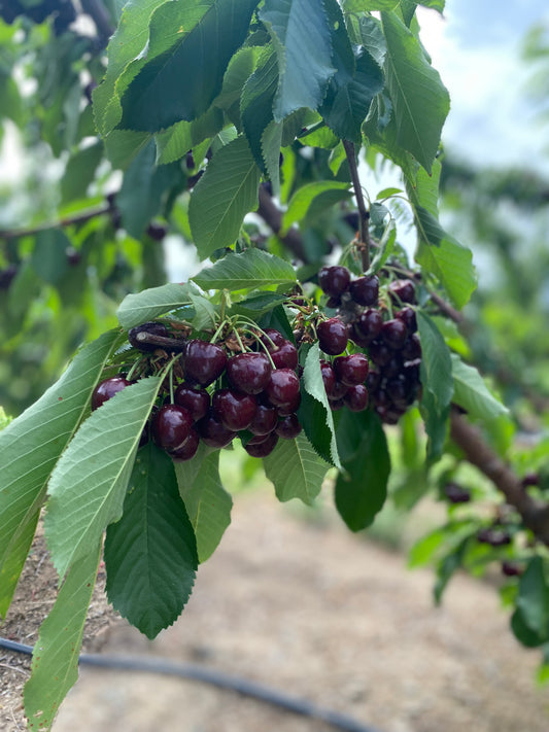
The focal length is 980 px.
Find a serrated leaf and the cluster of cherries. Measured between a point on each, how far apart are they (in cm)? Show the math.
Serrated leaf: pixel (96, 473), depth ≈ 50.1 cm
Cluster of cherries: pixel (377, 337), depth ≈ 71.0 cm
Offset in the image plane ≈ 18.3 cm
Depth offset = 71.0 - 50.1 = 20.9 cm
Distance = sqrt(offset in the image plane^2 + depth offset^2) = sqrt(18.3^2 + 20.9^2) = 27.8 cm
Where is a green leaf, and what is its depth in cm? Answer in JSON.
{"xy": [151, 548], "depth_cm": 53.9}
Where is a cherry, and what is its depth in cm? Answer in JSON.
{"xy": [171, 426], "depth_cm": 51.8}
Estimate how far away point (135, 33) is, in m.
0.536
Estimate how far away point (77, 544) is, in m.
0.483
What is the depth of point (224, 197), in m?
0.610
